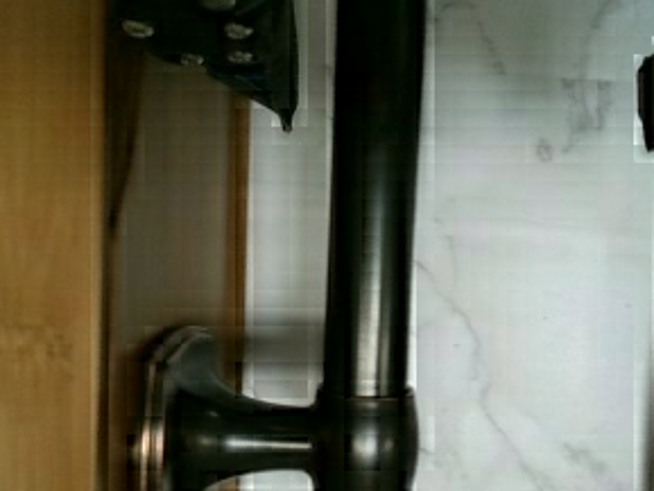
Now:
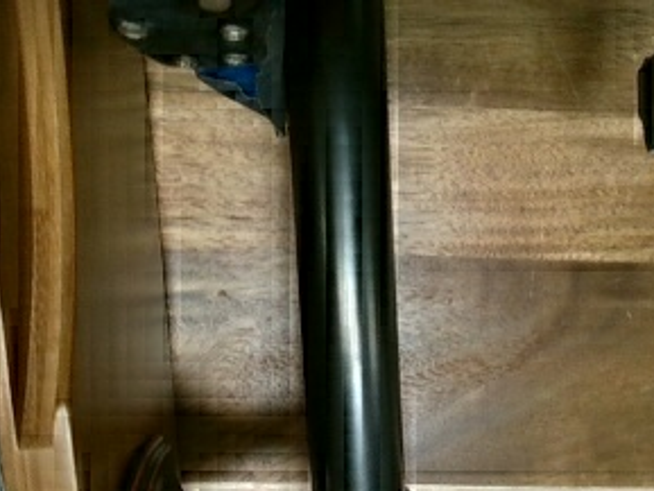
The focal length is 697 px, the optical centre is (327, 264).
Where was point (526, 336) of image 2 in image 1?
out of view
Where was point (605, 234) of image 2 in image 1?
out of view
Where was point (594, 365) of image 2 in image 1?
out of view
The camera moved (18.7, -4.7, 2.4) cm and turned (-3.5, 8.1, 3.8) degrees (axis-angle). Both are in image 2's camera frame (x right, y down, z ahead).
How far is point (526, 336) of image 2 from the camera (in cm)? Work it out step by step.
In image 1: out of view, so can't triangulate
Depth ≈ 22.3 cm
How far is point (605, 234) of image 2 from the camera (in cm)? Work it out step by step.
In image 1: out of view, so can't triangulate
Depth ≈ 22.1 cm
